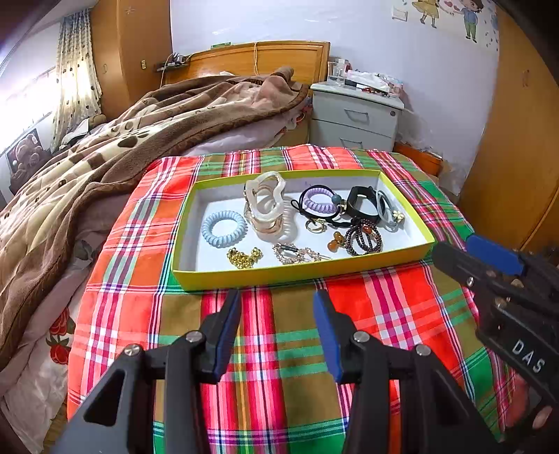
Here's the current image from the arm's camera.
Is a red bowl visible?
no
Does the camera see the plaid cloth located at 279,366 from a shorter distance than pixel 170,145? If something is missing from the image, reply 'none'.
yes
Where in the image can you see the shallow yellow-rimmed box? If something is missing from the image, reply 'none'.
300,271
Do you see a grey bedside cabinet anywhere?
yes
